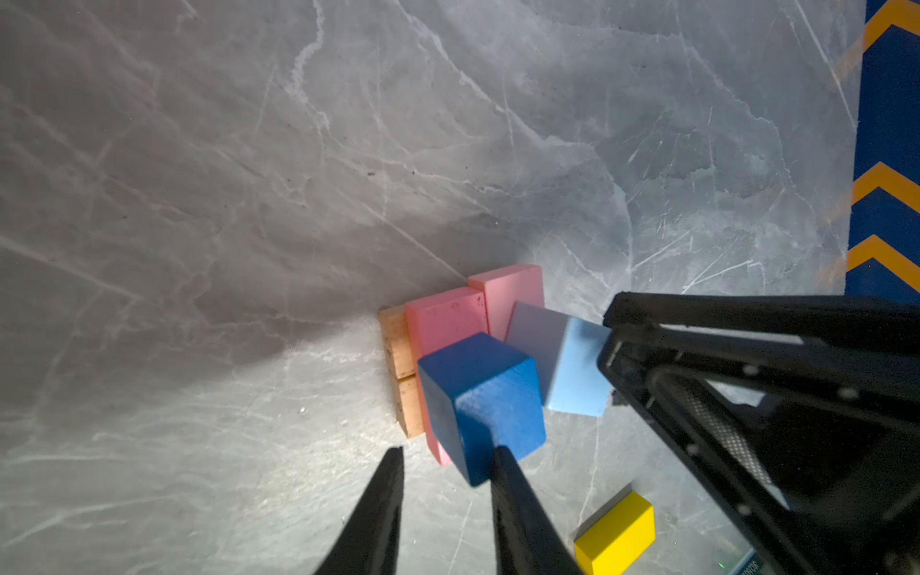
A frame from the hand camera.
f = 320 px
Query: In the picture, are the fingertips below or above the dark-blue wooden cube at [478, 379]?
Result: below
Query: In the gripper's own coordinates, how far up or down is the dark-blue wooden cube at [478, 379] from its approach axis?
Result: 0.022 m up
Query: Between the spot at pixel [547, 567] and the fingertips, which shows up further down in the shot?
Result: the spot at pixel [547, 567]
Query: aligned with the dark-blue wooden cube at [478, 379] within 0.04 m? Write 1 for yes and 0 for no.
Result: 1
